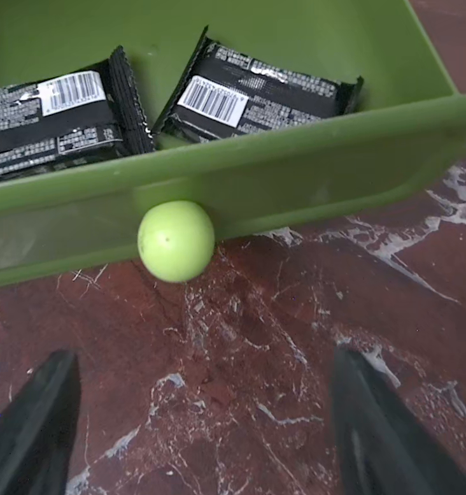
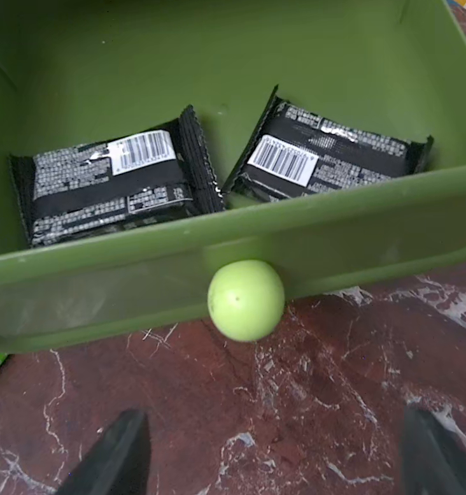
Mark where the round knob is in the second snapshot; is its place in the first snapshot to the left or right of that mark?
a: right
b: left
b: left
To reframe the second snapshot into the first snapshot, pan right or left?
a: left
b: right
b: right
